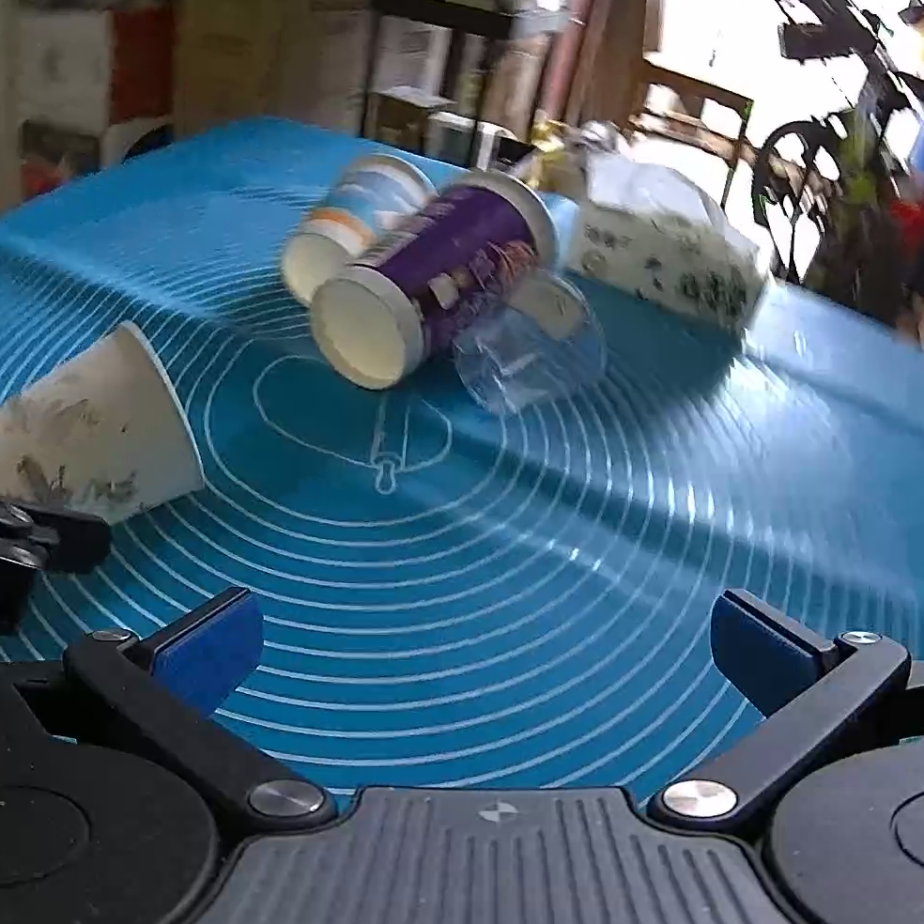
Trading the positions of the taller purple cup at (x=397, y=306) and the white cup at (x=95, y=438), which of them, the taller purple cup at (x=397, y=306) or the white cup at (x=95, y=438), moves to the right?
The white cup
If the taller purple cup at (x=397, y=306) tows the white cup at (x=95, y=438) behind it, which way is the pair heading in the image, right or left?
Right
